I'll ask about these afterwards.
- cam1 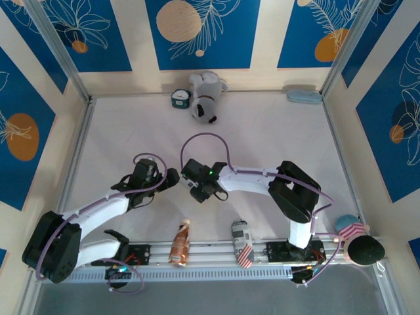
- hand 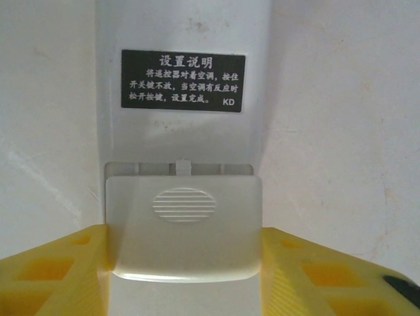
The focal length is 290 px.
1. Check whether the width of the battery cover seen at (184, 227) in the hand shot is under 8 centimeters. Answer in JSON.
{"estimate": true}
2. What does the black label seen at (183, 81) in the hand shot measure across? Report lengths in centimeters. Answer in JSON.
{"estimate_cm": 1.7}
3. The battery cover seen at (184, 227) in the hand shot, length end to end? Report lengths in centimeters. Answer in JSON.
{"estimate_cm": 4.6}
